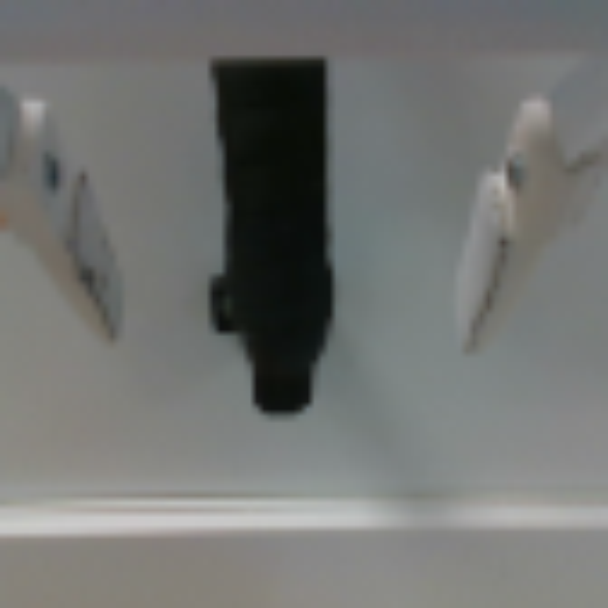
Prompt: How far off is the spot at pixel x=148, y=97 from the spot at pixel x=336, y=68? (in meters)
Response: The distance is about 0.062m.

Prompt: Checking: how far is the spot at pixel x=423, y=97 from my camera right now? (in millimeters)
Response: It's roughly 251mm from the lens.

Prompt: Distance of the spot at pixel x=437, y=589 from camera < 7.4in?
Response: no

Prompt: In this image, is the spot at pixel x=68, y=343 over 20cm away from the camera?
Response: yes

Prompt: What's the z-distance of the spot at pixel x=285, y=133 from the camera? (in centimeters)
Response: Close to 19.4cm.

